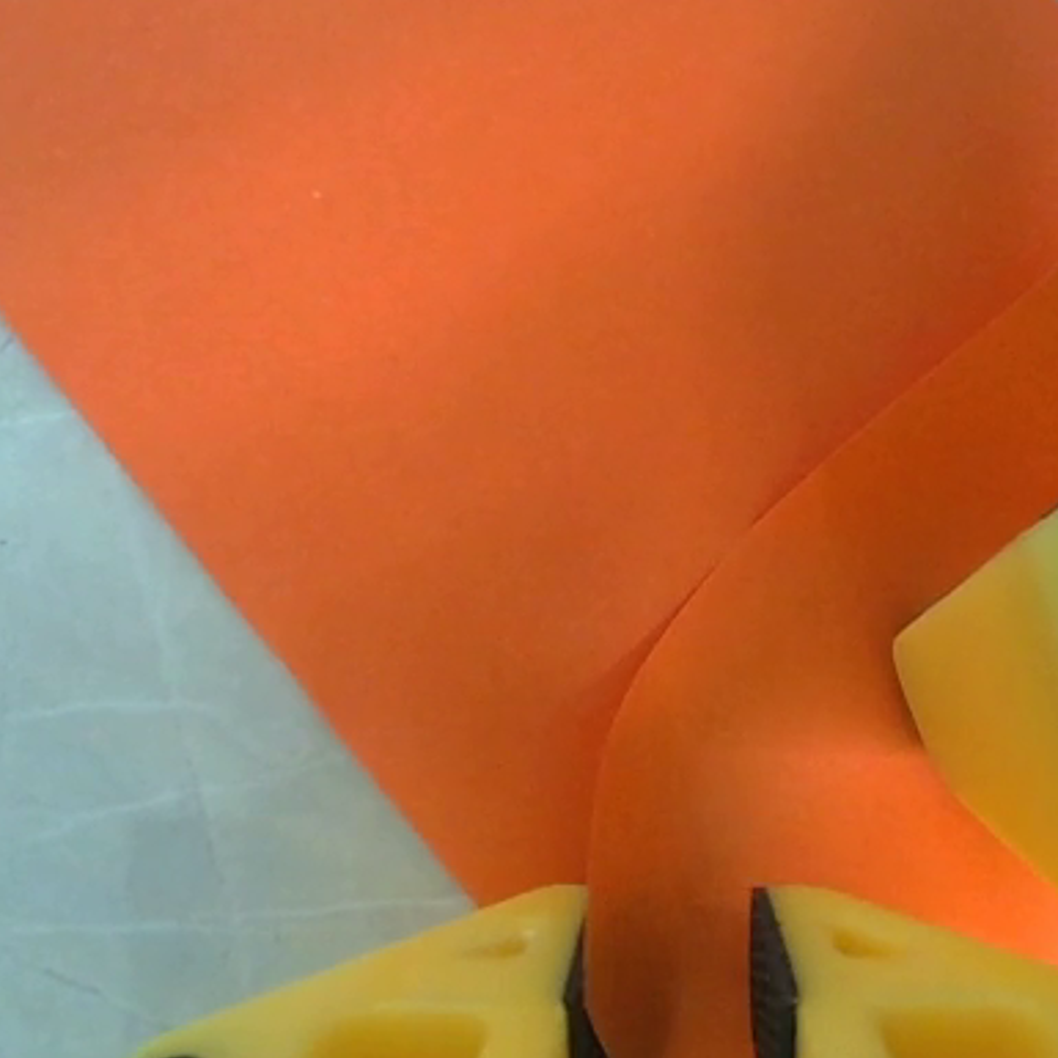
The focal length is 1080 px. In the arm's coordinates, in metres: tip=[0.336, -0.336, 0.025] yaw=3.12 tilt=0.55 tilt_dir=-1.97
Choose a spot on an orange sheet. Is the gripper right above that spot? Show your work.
Orange sheet: at (471, 229)
Where the gripper would land: (674, 933)
Error right in the image ≈ -0.017 m
Error up in the image ≈ 0.062 m
Image right, in the arm's axes = (cos(yaw), sin(yaw)) = (cos(3.12), sin(3.12)) = (-1.000, 0.022)
Image up, in the arm's axes = (-sin(yaw), cos(yaw)) = (-0.022, -1.000)
Move = error right × image right + error up × image up = -0.017 × (-1.000, 0.022) + 0.062 × (-0.022, -1.000) = (0.016, -0.062) m
Target = tip + move = (0.336, -0.336) + (0.016, -0.062) = (0.352, -0.398) m
Distance to move = √(0.016² + (-0.062)²) = 0.064 m
Lined up (within 0.02 m)? 0.064 ≥ 0.02, so no
